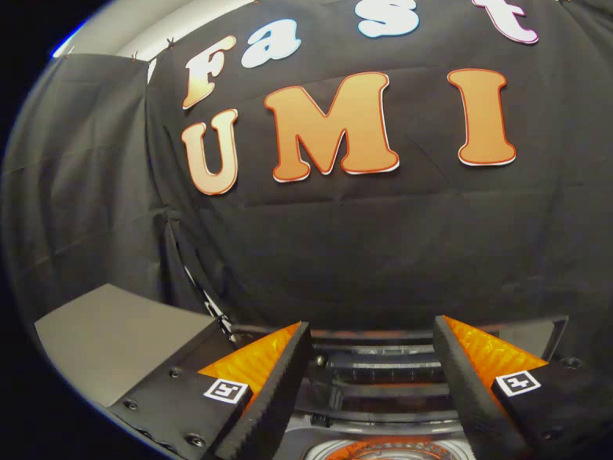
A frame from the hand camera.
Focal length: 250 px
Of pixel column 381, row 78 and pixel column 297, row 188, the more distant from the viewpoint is pixel column 297, row 188.
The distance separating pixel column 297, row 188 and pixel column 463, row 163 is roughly 0.478 meters.
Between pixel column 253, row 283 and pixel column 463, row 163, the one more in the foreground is pixel column 463, row 163.
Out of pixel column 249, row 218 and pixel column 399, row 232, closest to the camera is pixel column 399, row 232.
